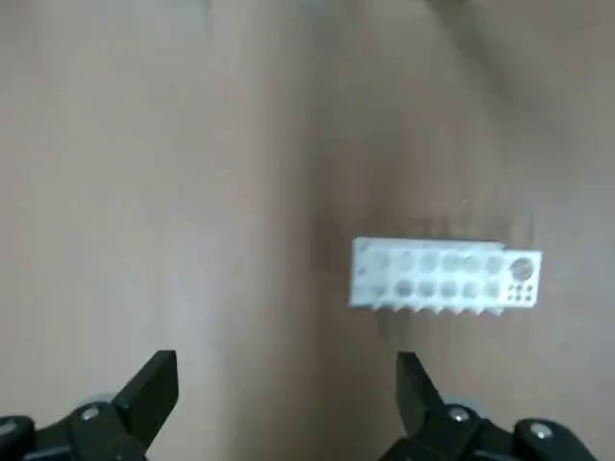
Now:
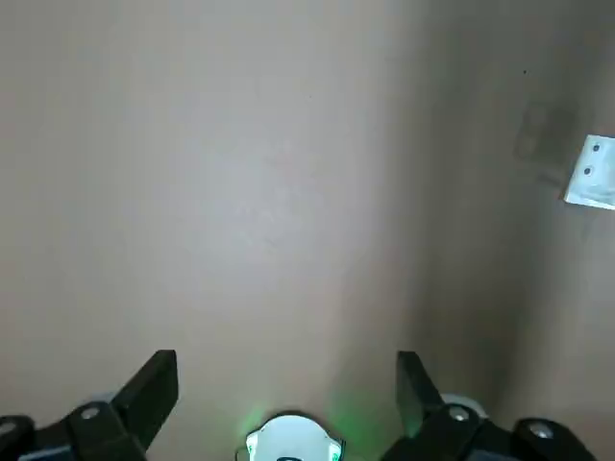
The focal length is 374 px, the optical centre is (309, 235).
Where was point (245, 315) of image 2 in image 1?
out of view
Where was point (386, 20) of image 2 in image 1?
[134, 156]
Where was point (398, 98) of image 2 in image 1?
[161, 225]
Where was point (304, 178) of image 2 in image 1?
[81, 314]
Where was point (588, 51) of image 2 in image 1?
[329, 164]
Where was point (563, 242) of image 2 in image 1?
[364, 344]
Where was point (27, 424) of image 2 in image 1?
on the gripper
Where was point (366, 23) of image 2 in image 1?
[115, 161]
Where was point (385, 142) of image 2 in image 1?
[158, 268]
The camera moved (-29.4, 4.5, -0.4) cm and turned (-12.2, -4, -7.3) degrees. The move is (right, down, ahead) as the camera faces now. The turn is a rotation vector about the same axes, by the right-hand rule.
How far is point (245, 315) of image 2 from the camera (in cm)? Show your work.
Match in image 1: out of view, so can't triangulate
Depth by eye ≈ 66.7 cm
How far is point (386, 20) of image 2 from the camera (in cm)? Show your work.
Match in image 1: (134, 156)
Lens distortion: small
Without the rotation = (134, 156) rotated by (12.2, 4, 7.3) degrees = (170, 50)
Disparity in x = 170 − 386 = -216 px
Pixels from centre = 170 − 309 = -139 px
Depth = (focal length × move right − pixels from centre × move ahead) ÷ disparity = (374 × (-29.4) − (-139) × (-0.4)) ÷ (-216) = (-10995.6 − 55.6) ÷ (-216) = -11051.2 ÷ (-216) = 51.2 cm
